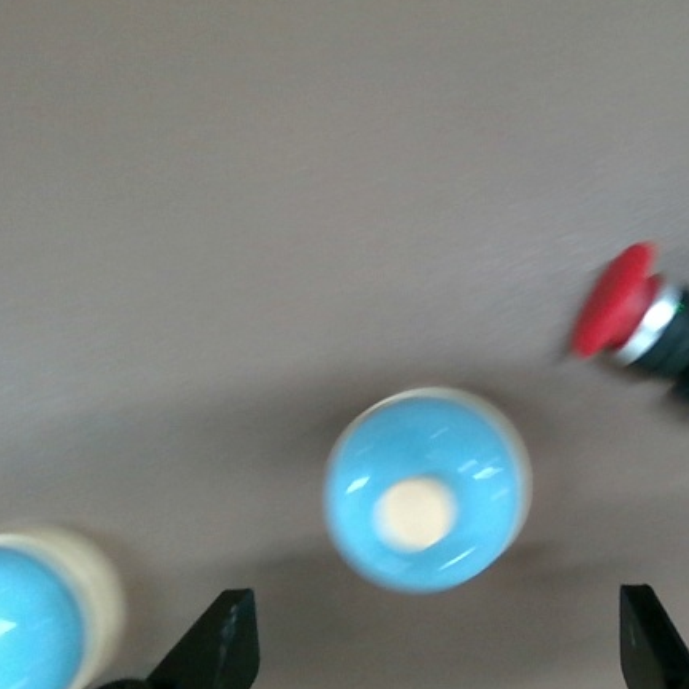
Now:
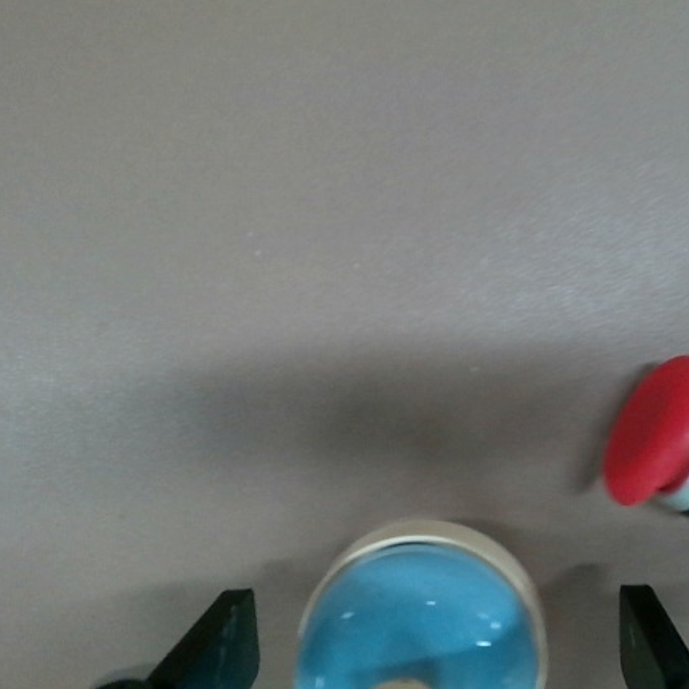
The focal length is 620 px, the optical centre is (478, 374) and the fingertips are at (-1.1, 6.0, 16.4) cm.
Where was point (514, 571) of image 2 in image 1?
[504, 423]
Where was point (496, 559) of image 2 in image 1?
[490, 412]
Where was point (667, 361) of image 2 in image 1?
[622, 253]
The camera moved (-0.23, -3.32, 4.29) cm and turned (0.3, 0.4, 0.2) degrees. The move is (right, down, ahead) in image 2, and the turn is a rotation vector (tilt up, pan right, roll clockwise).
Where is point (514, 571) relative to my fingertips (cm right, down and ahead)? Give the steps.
Match in image 1: (504, 423)
Lens distortion: small
Without the rotation = (504, 423) rotated by (-0.3, -0.4, -0.2) degrees = (500, 426)
Shift in y = 426 - 571 = -145 px
Pixels from centre = 426 - 374 = 52 px
Depth = (focal length · move down - pixels from centre · move ahead) / shift = (620 · (-3.32) - 52 · 4.29) / (-145) = (-2058.4 - 223.08) / (-145) = -2281.48 / (-145) = 15.7 cm
Right of the camera = (x - centre x) · depth / focal length = (514 - 478) · 15.7 / 620 = 0.9 cm
Down from the camera = (y - centre y) · depth / focal length = (571 - 374) · 15.7 / 620 = 5.0 cm
From the fingertips = (right, down, depth) - fingertips = (0.9, 5.0, 15.7) - (-1.1, 6.0, 16.4) = (2.0, -1.0, -0.7) cm
Between the fingers? yes
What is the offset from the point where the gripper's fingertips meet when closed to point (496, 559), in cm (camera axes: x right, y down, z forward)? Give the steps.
Match in image 1: (490, 412)
Lens distortion: small
Without the rotation = (490, 412) rotated by (-0.3, -0.4, -0.2) degrees = (486, 415)
Shift in y = 415 - 559 = -144 px
Pixels from centre = 415 - 374 = 41 px
Depth = (focal length · move down - pixels from centre · move ahead) / shift = (620 · (-3.32) - 41 · 4.29) / (-144) = (-2058.4 - 175.89) / (-144) = -2234.29 / (-144) = 15.5 cm
Right of the camera = (x - centre x) · depth / focal length = (496 - 478) · 15.5 / 620 = 0.5 cm
Down from the camera = (y - centre y) · depth / focal length = (559 - 374) · 15.5 / 620 = 4.6 cm
From the fingertips = (right, down, depth) - fingertips = (0.5, 4.6, 15.5) - (-1.1, 6.0, 16.4) = (1.6, -1.4, -0.9) cm
Between the fingers? maybe
